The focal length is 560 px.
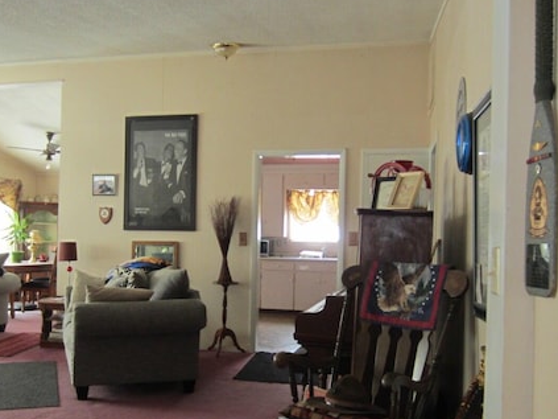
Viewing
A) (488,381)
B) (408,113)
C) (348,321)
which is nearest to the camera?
(488,381)

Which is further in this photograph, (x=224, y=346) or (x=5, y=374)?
(x=224, y=346)

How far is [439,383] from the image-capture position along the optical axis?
316 cm

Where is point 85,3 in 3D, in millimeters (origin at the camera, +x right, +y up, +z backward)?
(-1539, 1625, -4479)

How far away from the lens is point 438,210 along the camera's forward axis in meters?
4.15

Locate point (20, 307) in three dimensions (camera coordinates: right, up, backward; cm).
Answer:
(-393, -148, -824)

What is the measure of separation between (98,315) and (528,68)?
3091mm

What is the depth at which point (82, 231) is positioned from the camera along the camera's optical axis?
5.98 m

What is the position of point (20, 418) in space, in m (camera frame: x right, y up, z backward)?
(-1.62, -1.30, -3.35)

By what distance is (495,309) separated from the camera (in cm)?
153

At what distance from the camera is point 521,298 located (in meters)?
1.44

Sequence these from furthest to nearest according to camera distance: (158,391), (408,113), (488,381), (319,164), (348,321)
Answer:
1. (319,164)
2. (408,113)
3. (158,391)
4. (348,321)
5. (488,381)

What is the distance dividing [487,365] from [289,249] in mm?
7276

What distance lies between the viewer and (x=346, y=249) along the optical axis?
17.6ft

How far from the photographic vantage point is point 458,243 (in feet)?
10.3

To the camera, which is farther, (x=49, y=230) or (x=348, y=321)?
(x=49, y=230)

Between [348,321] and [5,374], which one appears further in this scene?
[5,374]

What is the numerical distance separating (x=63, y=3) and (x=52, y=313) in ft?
9.56

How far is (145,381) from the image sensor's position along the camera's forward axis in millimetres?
3886

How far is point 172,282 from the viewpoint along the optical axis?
4255mm

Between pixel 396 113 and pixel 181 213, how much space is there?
233 cm

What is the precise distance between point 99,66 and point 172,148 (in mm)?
1227

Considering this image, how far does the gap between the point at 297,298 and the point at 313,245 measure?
3.28ft
